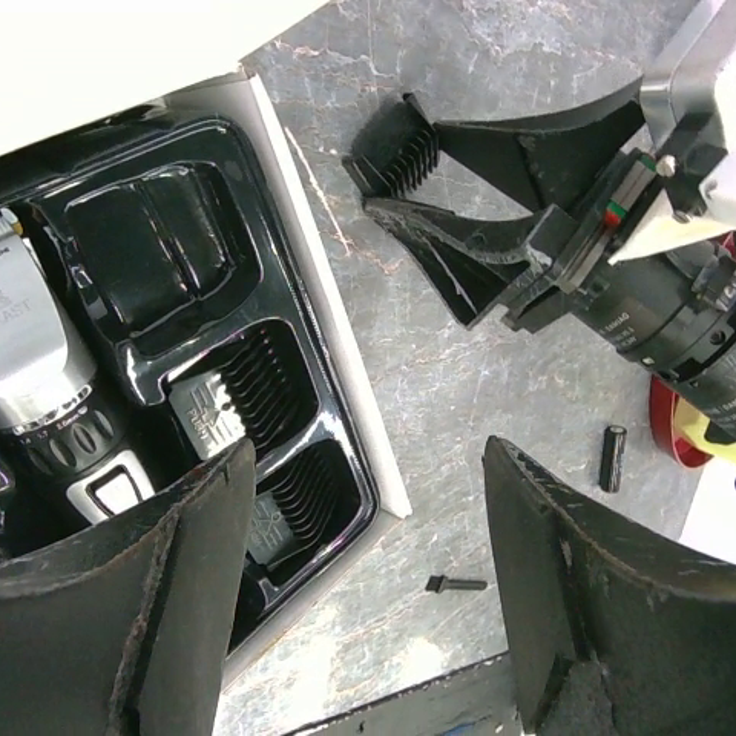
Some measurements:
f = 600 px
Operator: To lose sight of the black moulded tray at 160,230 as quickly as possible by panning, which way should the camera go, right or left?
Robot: right
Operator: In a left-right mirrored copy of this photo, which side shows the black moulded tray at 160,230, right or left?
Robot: right
